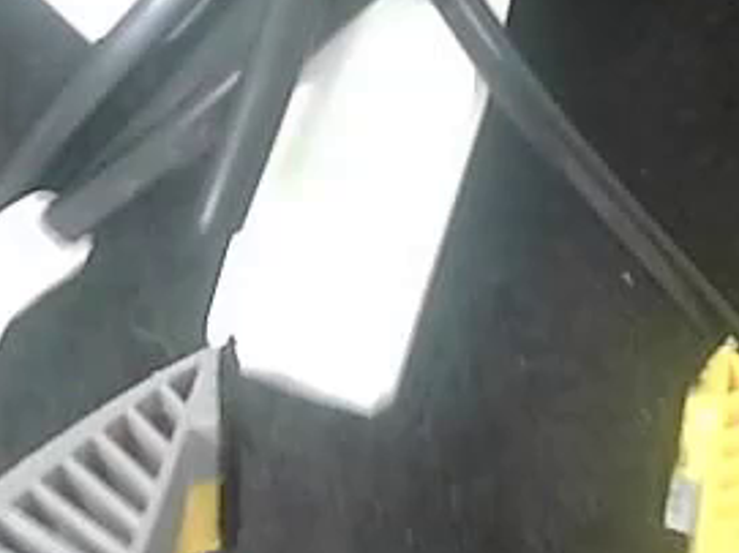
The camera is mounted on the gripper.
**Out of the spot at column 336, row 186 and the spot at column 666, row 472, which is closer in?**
spot at column 336, row 186

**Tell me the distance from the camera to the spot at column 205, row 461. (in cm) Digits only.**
11.4

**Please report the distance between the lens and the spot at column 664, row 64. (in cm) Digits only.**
14.3

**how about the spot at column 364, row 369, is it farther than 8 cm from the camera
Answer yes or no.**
yes

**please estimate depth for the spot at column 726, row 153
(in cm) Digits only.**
14.5

